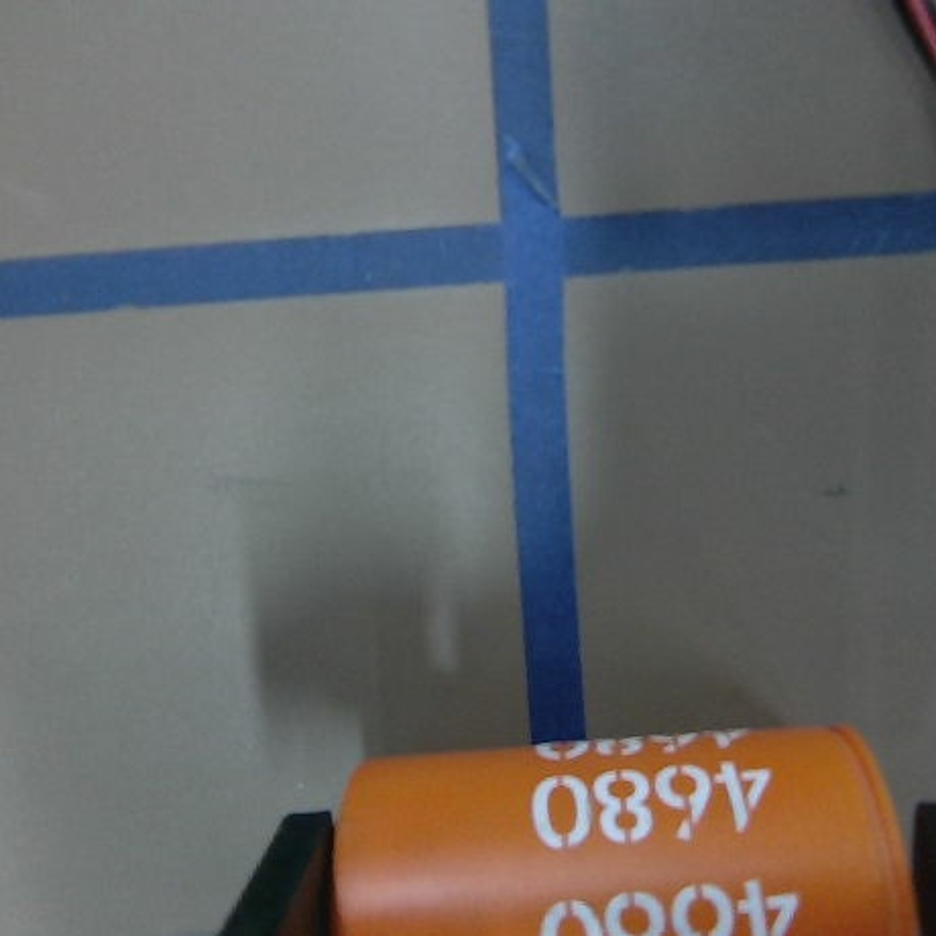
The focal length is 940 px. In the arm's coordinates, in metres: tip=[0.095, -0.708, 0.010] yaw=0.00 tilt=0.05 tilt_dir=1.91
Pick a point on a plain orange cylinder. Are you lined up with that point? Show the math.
Plain orange cylinder: pixel (703, 853)
Going straight down, the gripper lands at: (616, 830)
Error right in the image ≈ 0.010 m
Error up in the image ≈ 0.010 m, ignoring height (the point only appears below the landing spot because of the viewpoint)
Image right, in the arm's axes = (cos(yaw), sin(yaw)) = (cos(0.00), sin(0.00)) = (1.000, 0.000)
Image up, in the arm's axes = (-sin(yaw), cos(yaw)) = (0.000, 1.000)
Move = error right × image right + error up × image up = 0.010 × (1.000, 0.000) + 0.010 × (0.000, 1.000) = (0.010, 0.010) m
New position = tip + move = (0.095, -0.708) + (0.010, 0.010) = (0.105, -0.698) m
Length of the move = √(0.010² + 0.010²) = 0.014 m
Lined up (within 0.02 m)? 0.014 < 0.02, so yes
